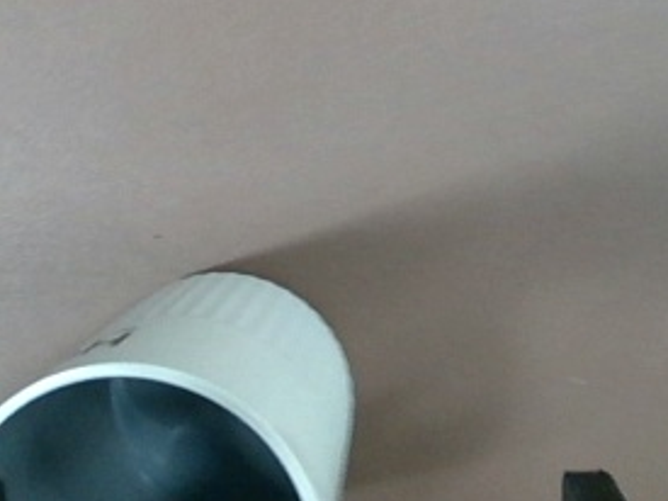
Let me know the depth of pixel [144, 35]. Give it in inches. 10.7 inches.
Could you check if pixel [42, 195] is closer to the camera than 5 inches? No.
depth of pixel [555, 169]
Give it in inches. 10.5 inches.
From this vantage point, how far off is pixel [460, 363]? Give it in inches. 11.2 inches.
